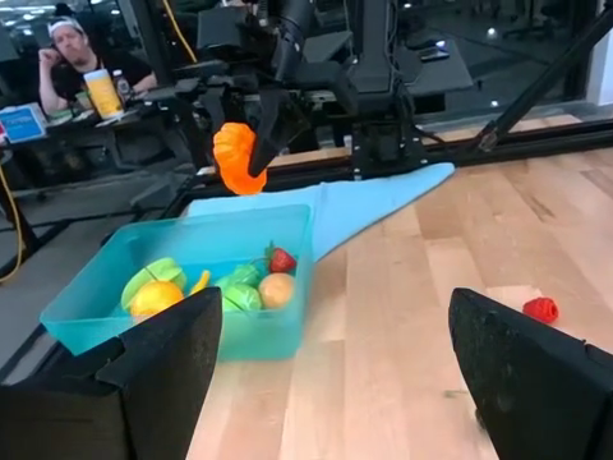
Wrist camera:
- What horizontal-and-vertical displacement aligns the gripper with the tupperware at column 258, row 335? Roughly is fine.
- 5 cm left / 15 cm down
